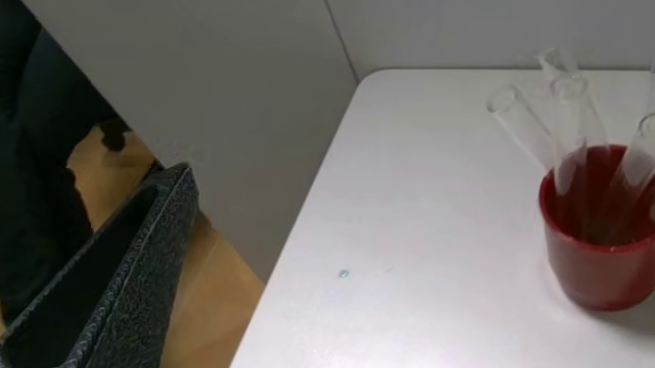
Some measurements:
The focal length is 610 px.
Between the surface at x=195, y=47 and the surface at x=603, y=204, the object deeper in the scene is the surface at x=195, y=47.
Of the red cup at x=605, y=266 and the surface at x=194, y=276, the one in front from the camera's view is the red cup at x=605, y=266.
The surface at x=445, y=276 sits 46.5 cm from the camera.
The z-distance from the camera to the surface at x=378, y=308 is 46.8 cm.
